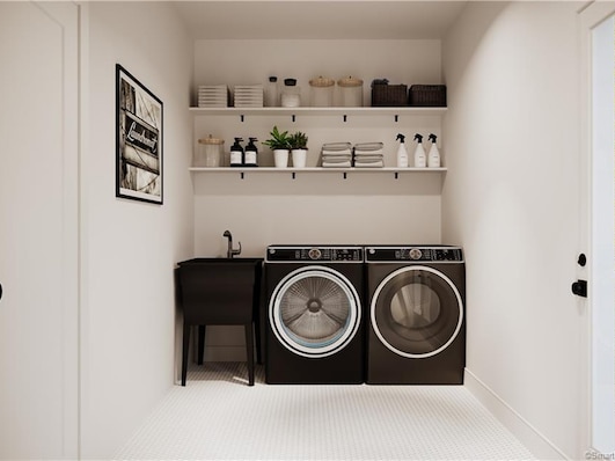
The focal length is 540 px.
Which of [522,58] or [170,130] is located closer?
[522,58]

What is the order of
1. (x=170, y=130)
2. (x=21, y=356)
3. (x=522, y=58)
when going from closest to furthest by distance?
1. (x=21, y=356)
2. (x=522, y=58)
3. (x=170, y=130)

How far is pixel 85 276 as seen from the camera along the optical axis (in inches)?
85.4

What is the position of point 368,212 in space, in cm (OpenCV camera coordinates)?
(50, -15, 440)

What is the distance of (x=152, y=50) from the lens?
3126 millimetres

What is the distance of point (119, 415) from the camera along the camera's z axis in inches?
102

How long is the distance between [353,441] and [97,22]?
2.30 metres

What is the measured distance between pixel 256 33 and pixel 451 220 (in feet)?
6.96

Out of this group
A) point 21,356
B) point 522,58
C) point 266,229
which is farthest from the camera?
point 266,229

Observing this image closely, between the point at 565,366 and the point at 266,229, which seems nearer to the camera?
the point at 565,366

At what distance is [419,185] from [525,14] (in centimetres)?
187

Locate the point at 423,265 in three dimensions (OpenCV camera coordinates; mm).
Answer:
(804, 245, 3716)

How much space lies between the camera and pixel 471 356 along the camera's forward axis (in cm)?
356

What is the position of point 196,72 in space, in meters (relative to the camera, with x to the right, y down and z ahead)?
(-0.91, -1.29, 4.38)

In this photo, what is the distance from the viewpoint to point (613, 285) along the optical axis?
2.02 m

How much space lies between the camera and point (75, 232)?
212 cm

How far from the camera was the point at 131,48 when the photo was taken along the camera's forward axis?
274 centimetres

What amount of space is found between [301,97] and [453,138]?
128 cm

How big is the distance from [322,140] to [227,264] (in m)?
1.42

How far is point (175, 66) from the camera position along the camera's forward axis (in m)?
3.73

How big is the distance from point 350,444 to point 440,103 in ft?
8.79

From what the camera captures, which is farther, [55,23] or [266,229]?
[266,229]

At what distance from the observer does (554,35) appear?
235 cm
